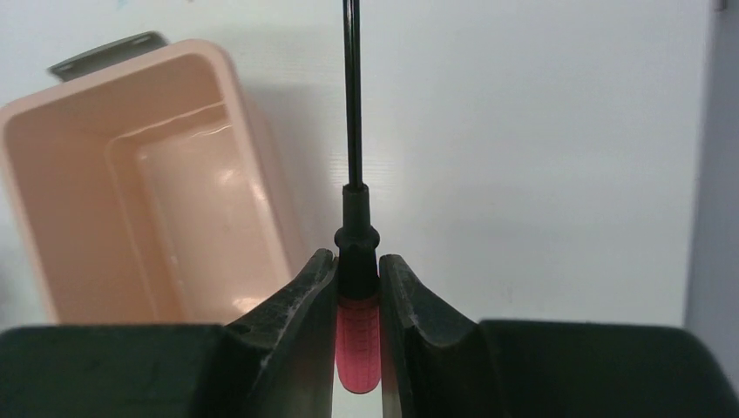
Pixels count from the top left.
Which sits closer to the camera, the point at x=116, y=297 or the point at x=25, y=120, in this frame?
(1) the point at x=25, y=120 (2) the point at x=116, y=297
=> 1
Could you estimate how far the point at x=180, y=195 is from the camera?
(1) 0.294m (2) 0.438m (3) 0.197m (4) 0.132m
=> 2
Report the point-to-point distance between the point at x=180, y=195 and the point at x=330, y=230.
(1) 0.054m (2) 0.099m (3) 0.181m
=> 3
